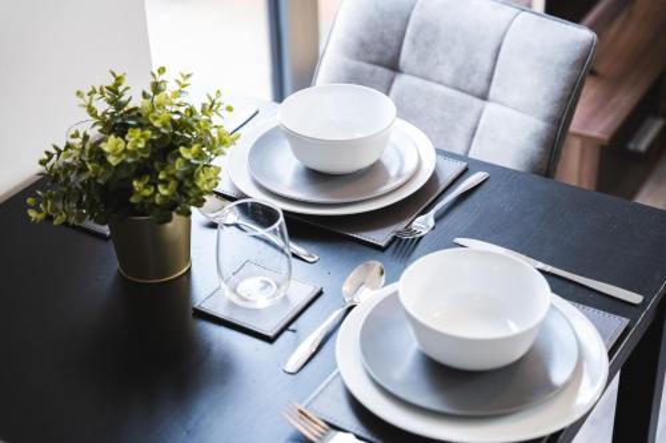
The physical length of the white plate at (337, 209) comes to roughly 0.24 metres.
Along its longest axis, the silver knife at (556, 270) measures 0.22 metres.
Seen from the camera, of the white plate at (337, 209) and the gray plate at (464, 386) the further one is the white plate.
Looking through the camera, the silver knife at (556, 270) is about 1.79 metres away.
